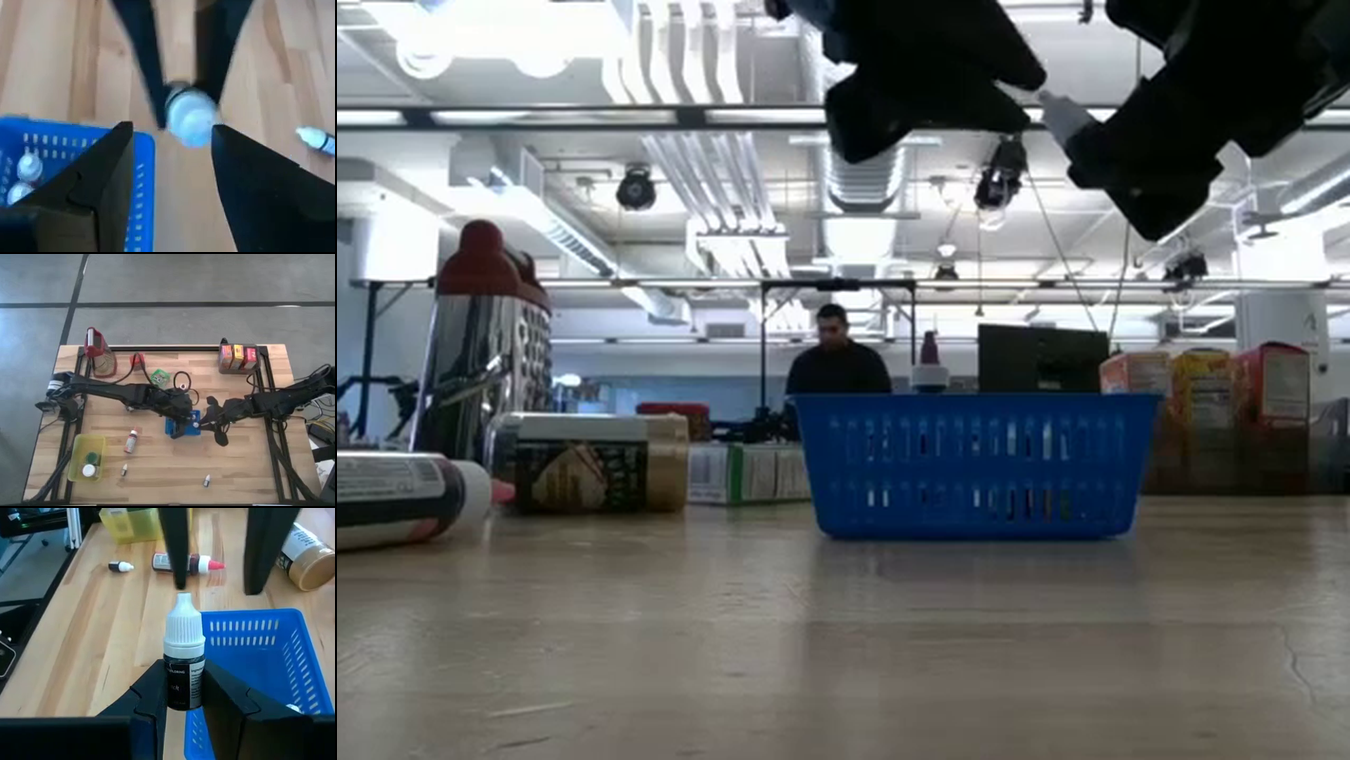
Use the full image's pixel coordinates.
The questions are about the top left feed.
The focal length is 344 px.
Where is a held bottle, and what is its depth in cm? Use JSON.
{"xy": [187, 113], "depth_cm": 12.4}
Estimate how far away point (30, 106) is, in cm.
29.7
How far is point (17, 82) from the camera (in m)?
0.304
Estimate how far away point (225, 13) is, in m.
0.133
